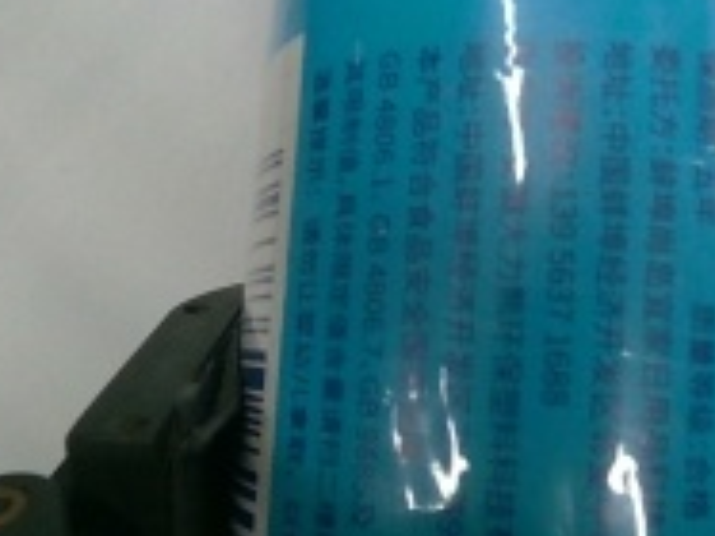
**How far is the surface at column 621, row 331 from me, looking through this camera? Roughly is fine.**
Depth: 6 cm.

**Can you see a blue tube?**
Yes.

